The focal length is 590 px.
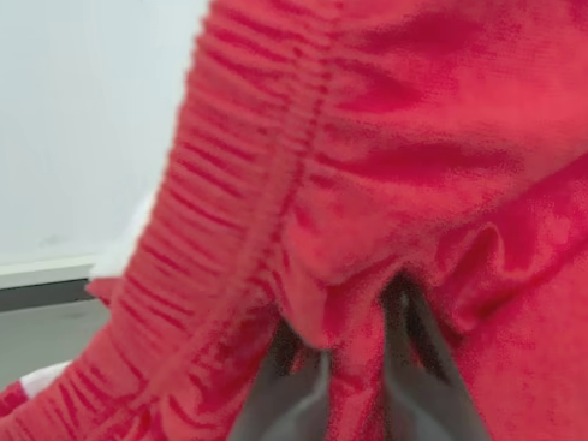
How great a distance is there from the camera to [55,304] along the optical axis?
2.486 ft

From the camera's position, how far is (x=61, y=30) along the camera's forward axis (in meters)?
0.563

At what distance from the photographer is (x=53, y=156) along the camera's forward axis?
63.8 cm

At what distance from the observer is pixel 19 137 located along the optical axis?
2.021 ft

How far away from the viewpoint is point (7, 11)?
1.780 ft

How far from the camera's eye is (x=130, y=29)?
578 millimetres

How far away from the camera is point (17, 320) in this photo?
736 mm

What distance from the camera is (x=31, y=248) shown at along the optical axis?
2.304ft

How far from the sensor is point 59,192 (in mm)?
668
